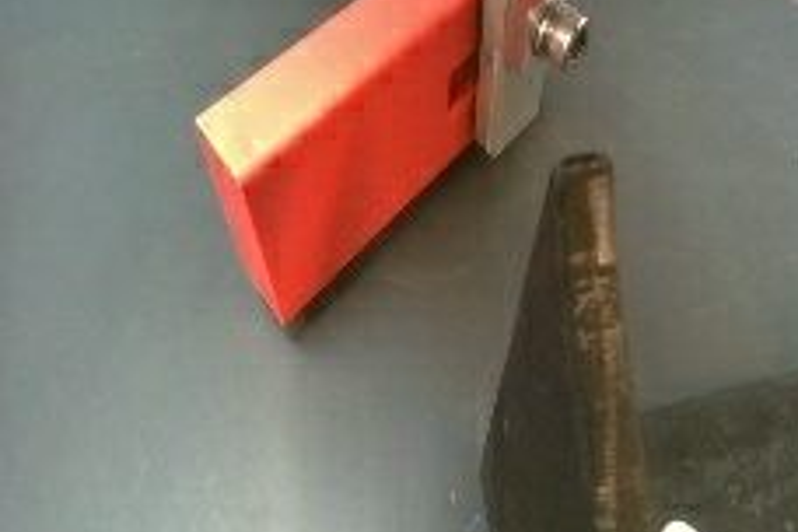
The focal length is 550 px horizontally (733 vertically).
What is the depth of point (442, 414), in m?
0.121
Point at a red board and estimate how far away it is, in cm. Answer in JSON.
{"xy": [323, 145], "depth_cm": 10.9}
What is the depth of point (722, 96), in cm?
17.1
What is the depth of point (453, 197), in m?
0.149
